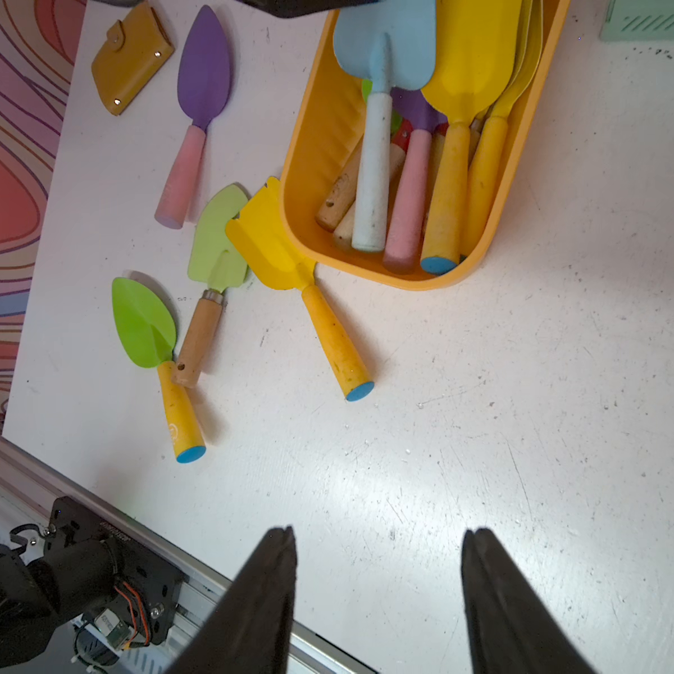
Question: To reach the storage box @ (327, 132), which vertical direction in the picture must the yellow shovel @ (477, 24) travel?
Answer: down

Question: State whether the storage box @ (327, 132) lies to the right or left of the yellow shovel @ (477, 24) as seen in the image.
Answer: left

